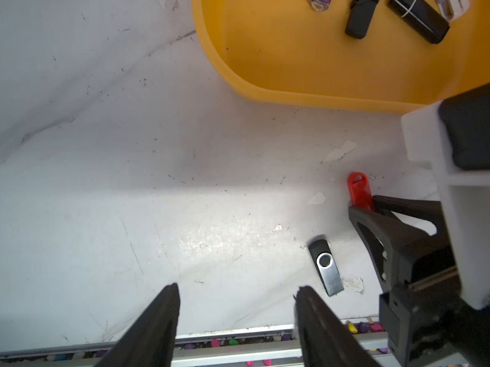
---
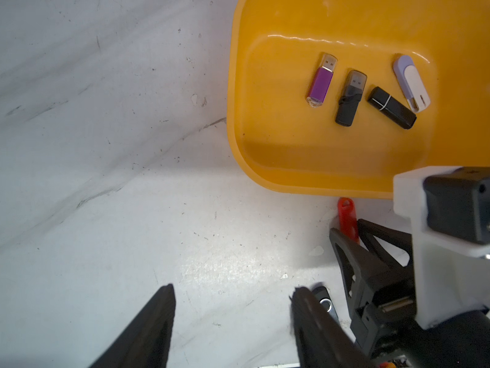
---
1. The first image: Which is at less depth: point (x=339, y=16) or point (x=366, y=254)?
Point (x=339, y=16)
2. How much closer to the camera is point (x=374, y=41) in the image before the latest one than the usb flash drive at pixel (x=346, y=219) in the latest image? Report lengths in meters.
0.057 m
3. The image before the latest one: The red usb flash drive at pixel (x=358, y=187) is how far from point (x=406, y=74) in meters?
Approx. 0.103 m
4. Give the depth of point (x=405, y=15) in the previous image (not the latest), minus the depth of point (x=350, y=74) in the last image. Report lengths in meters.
-0.050 m
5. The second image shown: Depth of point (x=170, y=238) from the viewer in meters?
Approx. 0.222 m
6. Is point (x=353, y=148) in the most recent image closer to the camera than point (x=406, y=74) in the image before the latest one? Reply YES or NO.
NO
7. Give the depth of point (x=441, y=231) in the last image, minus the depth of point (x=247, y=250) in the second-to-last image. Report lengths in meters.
-0.087 m
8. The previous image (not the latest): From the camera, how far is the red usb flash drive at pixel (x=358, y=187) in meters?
Approx. 0.195 m
